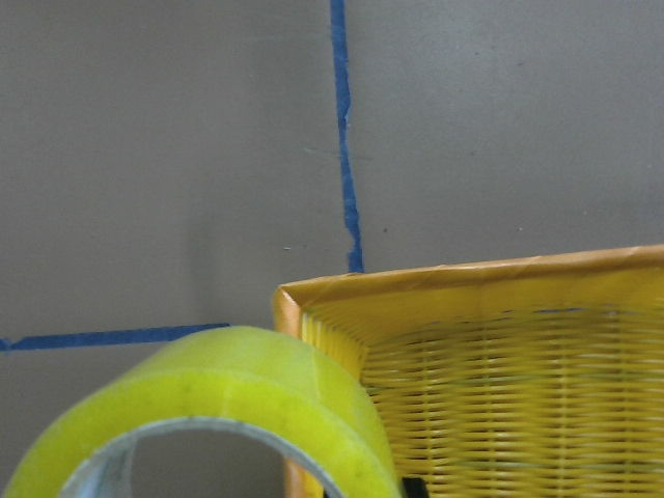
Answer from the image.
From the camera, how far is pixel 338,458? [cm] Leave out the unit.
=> 11
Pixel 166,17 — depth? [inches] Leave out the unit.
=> 14
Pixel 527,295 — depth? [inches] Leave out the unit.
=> 10
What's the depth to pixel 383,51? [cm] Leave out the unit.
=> 33
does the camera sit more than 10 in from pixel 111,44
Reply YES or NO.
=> YES.
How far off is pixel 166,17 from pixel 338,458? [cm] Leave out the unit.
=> 37
